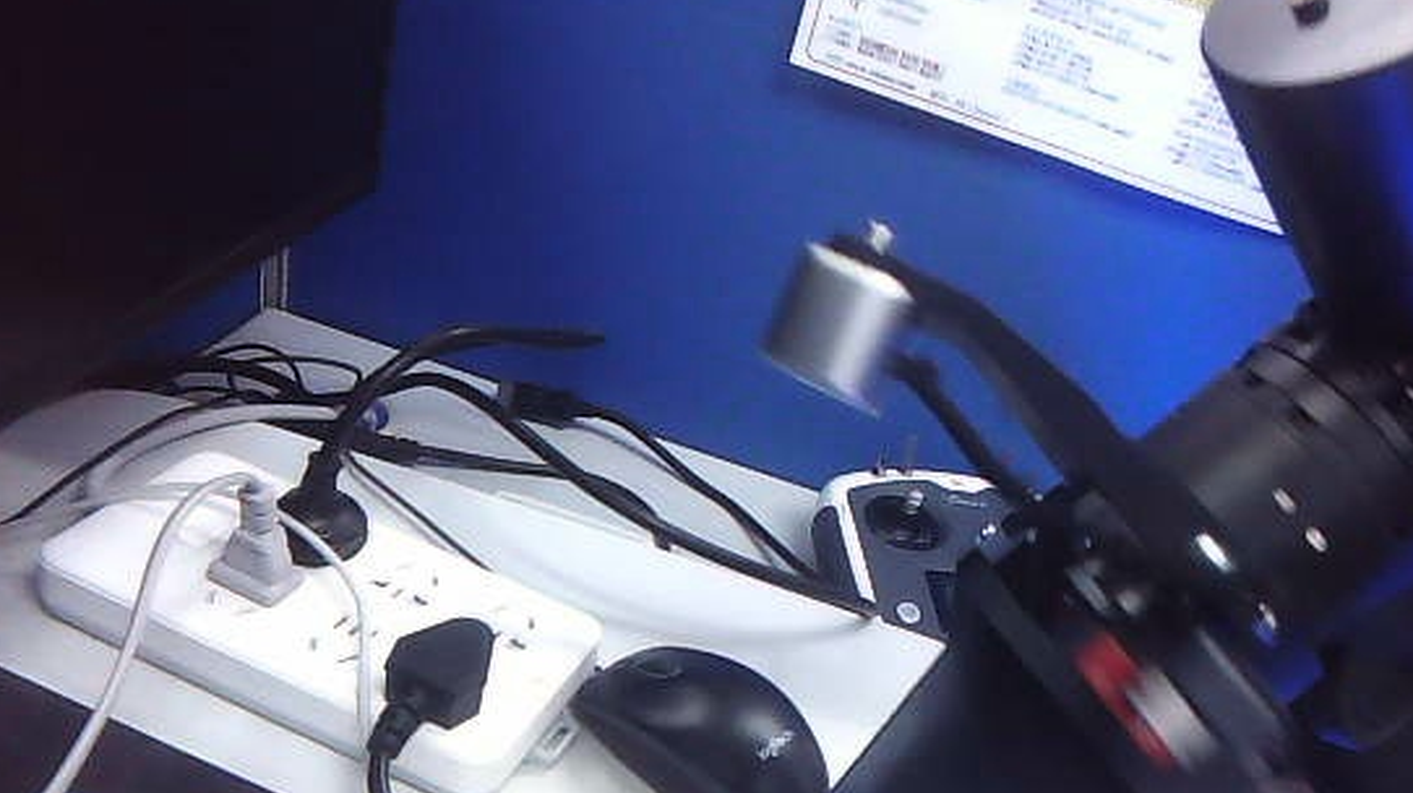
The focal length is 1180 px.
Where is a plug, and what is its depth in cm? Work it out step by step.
Pixel: (439, 663)
Endpoints: (385, 678), (479, 700)
Size in pixels = √((479 - 385)² + (700 - 678)²) = 97 px
Real size ≈ 3.2 cm
Distance = focal length · real size / size in pixels = 1180 · 3.2 / 97 = 38.9 cm
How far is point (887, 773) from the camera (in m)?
0.22
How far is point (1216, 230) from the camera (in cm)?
63.0
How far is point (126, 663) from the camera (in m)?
0.37
